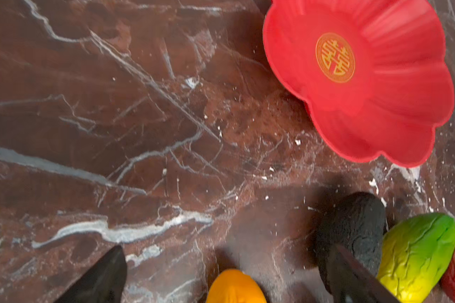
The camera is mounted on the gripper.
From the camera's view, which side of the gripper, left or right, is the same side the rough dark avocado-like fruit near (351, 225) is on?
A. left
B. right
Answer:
B. right
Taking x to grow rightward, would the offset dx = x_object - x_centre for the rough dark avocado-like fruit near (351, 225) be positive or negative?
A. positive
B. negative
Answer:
A. positive
